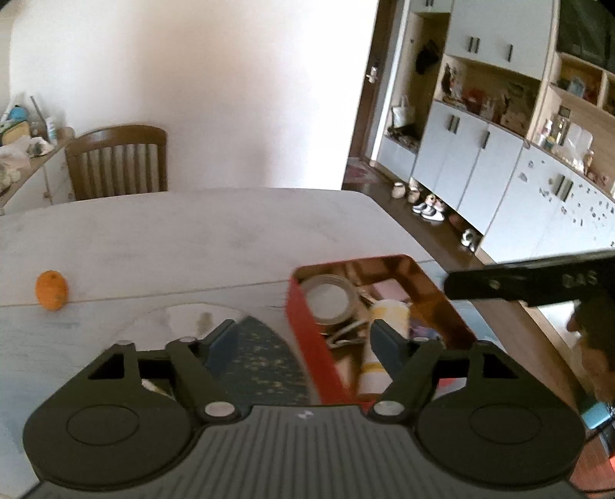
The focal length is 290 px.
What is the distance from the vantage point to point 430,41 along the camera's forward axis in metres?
2.148

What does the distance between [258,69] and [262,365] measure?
110.6 centimetres

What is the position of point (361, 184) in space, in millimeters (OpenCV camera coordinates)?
(532, -677, 2634)

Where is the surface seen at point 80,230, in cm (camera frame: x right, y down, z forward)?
(-42.1, -4.8, 42.0)

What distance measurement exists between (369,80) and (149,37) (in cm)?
246.8

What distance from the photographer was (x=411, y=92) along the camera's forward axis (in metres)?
2.566

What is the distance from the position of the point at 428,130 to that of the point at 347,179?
91.3 centimetres

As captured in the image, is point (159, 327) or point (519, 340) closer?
point (159, 327)

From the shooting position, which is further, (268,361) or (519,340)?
(519,340)

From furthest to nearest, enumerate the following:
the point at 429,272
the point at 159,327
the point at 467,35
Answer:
the point at 467,35
the point at 429,272
the point at 159,327

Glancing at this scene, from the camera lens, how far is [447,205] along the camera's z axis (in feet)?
7.577

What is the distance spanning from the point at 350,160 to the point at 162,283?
9.831 ft

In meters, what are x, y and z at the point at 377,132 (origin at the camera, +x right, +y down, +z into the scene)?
(0.787, -1.339, 2.848)

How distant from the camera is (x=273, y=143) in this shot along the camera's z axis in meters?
1.203

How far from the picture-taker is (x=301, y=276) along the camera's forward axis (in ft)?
1.140

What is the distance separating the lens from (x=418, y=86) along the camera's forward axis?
2.484 meters

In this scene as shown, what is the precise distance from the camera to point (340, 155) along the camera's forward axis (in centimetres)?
135.0

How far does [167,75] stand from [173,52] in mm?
98

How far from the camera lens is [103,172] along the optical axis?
0.938 meters

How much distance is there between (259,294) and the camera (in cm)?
38.3

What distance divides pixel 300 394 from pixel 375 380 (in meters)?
0.082

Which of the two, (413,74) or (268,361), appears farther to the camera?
(413,74)

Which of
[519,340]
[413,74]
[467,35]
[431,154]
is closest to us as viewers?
[519,340]
